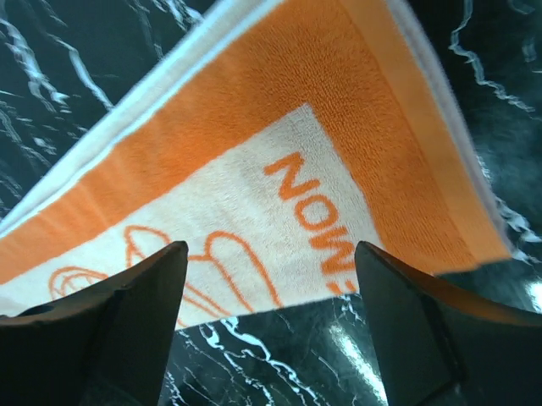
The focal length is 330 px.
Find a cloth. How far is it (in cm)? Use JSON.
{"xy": [296, 133], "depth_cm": 17.8}
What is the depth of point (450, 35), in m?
0.142
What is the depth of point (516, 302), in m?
0.190
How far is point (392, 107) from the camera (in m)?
0.154
